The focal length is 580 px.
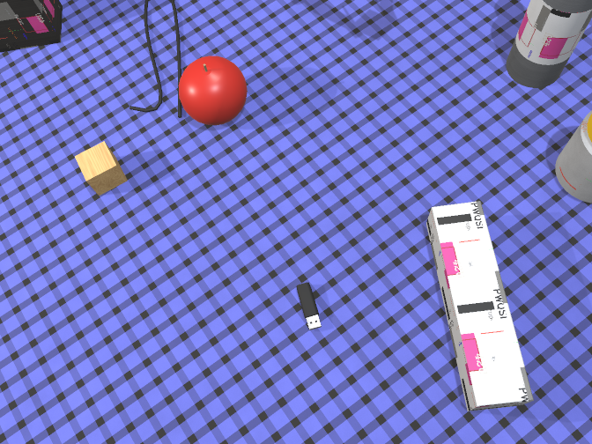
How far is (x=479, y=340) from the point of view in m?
0.506

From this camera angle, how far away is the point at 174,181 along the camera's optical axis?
25.12 inches

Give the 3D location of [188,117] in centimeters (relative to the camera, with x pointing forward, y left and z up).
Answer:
(67.1, 12.5, 12.2)

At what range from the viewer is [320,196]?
0.618 meters

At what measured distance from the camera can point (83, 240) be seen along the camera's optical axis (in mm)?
617

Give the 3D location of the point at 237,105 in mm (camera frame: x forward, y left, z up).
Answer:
(625, 64, 127)

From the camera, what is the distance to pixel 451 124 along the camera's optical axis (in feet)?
2.105

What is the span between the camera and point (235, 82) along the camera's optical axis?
0.615 meters

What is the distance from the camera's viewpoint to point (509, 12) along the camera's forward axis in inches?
27.44

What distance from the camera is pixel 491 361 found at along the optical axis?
49.8cm

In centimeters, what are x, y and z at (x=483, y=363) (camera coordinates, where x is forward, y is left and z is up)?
(49.8, -16.0, -12.1)

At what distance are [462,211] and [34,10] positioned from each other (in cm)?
54.3

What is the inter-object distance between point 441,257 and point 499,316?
7.3cm

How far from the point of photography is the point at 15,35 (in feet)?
2.325

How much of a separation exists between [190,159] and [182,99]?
0.221 ft
